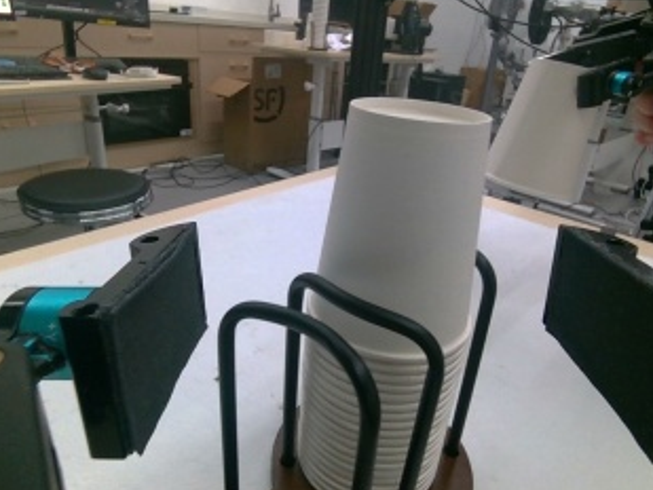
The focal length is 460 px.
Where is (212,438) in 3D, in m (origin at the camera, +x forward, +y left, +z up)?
(0.268, 0.067, -0.113)

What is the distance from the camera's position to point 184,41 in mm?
2695

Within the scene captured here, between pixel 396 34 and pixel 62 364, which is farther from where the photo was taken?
pixel 396 34

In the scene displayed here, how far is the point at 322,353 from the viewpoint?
0.196 m

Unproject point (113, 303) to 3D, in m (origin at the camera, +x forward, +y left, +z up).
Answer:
(0.065, 0.030, -0.008)

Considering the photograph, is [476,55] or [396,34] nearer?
[396,34]

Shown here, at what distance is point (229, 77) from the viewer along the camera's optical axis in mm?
2976

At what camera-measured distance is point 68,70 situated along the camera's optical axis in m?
1.518

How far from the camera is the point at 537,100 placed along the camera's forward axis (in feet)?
1.065

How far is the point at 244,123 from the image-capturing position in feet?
8.883

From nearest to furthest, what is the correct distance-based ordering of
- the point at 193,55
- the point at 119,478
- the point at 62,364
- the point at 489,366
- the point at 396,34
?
the point at 62,364 → the point at 119,478 → the point at 489,366 → the point at 193,55 → the point at 396,34

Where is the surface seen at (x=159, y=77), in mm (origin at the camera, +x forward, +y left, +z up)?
(1639, 595, 599)

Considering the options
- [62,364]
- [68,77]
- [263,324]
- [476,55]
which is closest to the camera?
[62,364]

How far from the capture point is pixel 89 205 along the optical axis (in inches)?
44.89

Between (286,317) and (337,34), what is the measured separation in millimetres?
2545

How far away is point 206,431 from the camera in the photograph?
0.272 meters

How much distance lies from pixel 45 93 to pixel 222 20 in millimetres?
1796

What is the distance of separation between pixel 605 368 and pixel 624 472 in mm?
248

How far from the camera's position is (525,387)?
1.062ft

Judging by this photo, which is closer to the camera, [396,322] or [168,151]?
[396,322]

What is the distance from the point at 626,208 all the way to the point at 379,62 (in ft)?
7.236

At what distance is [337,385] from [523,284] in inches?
13.11

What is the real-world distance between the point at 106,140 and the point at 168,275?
2820 millimetres
